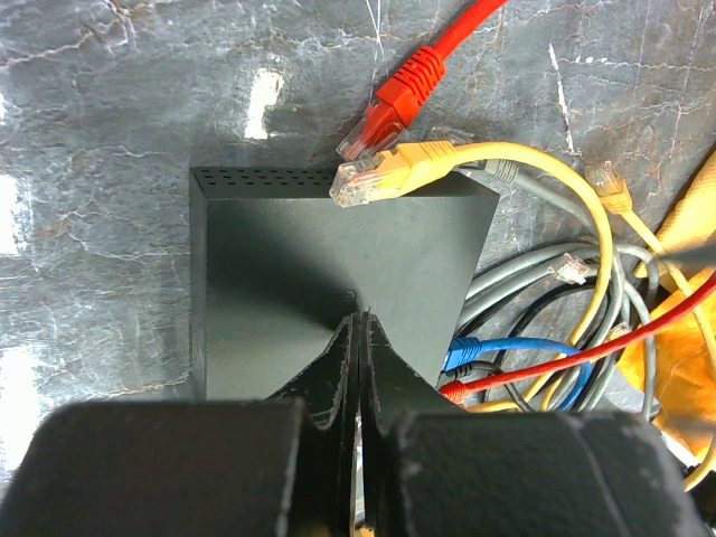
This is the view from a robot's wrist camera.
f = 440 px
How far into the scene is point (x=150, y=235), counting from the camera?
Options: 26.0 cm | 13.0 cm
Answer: 13.0 cm
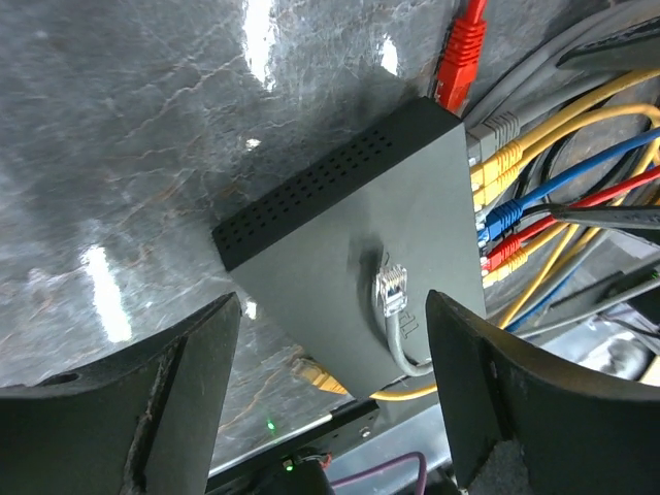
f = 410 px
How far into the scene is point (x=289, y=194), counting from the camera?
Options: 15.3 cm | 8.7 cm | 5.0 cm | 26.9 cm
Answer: 15.3 cm
